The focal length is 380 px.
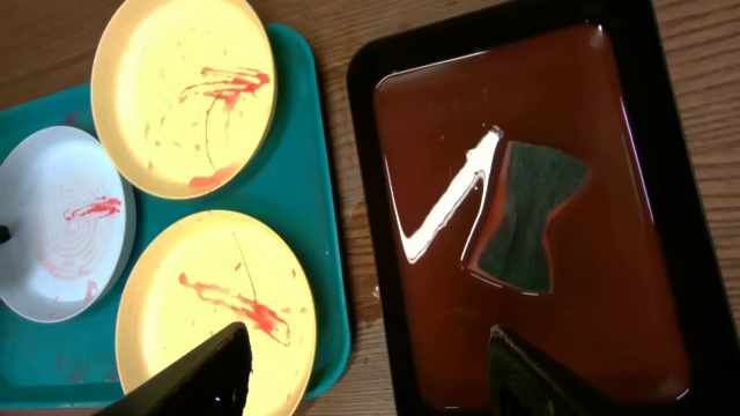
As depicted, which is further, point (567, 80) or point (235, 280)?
point (235, 280)

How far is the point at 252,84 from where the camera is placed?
0.987 feet

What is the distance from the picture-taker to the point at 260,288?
11.55 inches

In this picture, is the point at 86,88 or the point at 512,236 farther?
the point at 86,88

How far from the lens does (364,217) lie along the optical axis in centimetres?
28.4

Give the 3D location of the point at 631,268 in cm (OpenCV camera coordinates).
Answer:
(16.7, 3.9, 23.4)

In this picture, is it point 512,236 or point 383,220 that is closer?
point 512,236

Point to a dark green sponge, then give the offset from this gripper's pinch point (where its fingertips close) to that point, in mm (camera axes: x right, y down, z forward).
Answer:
(531,214), offset (102, -30, 137)

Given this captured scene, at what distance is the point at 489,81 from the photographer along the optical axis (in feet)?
0.869

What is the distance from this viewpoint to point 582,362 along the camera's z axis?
238 millimetres

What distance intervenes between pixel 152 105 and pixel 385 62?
0.215 metres

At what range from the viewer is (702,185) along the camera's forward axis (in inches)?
9.06

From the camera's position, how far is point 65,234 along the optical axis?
1.199 feet

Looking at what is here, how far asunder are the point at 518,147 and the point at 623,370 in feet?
0.505

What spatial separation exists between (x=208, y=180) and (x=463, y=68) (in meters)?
0.223

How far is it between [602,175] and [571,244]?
4.9 centimetres

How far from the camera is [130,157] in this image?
336 millimetres

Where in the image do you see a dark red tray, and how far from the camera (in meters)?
(648,231), 0.233 meters

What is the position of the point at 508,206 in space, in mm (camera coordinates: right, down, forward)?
(90, 0, 238)
